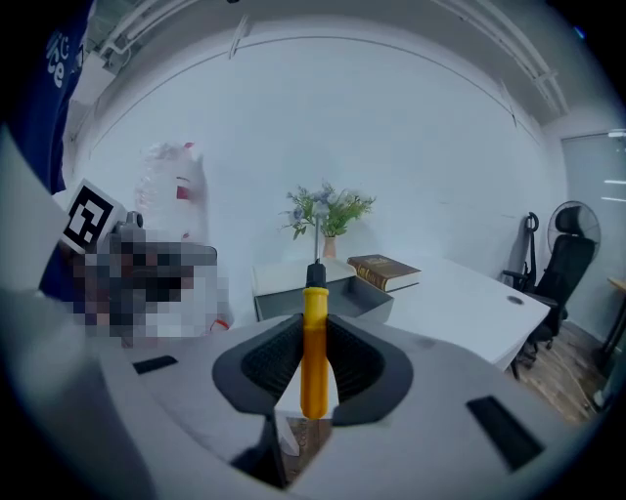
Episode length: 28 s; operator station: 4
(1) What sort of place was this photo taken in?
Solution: It looks like an indoor office or workroom with white walls and a white desk.
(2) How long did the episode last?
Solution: 28 seconds
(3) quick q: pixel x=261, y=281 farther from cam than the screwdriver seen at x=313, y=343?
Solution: Yes
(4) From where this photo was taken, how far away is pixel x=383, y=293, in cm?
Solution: 28.3
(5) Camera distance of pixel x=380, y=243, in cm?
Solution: 68.4
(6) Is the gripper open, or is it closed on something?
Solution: The gripper is closed around a tool's handle.
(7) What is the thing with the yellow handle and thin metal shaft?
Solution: It's a screwdriver.
